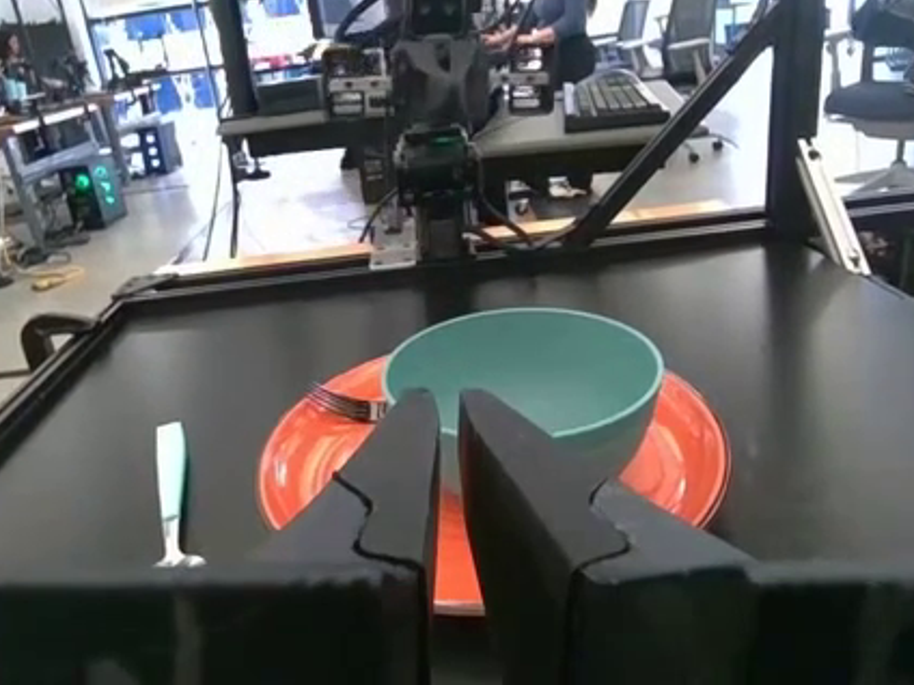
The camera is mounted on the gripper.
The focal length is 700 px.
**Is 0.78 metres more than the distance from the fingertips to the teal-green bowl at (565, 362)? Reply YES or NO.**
YES

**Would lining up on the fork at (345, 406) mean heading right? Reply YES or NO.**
NO

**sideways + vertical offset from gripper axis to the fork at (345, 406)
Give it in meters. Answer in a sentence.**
The alignment correction needed for the fork at (345, 406) in the gripper's frame is 0.039 metres left and 0.170 metres down.

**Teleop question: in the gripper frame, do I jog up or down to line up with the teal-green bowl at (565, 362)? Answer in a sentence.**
To aim directly at the teal-green bowl at (565, 362), the end effector must shift, in its own frame, down.

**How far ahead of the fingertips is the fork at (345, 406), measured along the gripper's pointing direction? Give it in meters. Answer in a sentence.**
Along the tool axis, the fork at (345, 406) sits beyond the tool tip by 0.323 metres.

